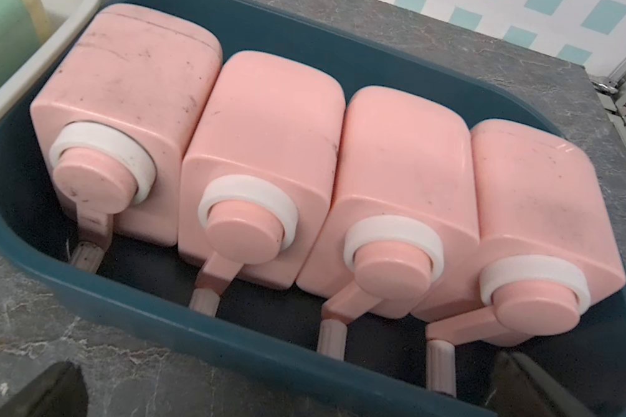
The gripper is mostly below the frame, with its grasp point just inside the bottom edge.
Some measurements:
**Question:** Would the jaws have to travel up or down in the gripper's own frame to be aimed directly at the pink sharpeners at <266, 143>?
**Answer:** up

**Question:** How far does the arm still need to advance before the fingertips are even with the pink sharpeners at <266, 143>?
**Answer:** 0.076 metres

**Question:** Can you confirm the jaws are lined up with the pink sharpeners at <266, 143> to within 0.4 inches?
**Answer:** no

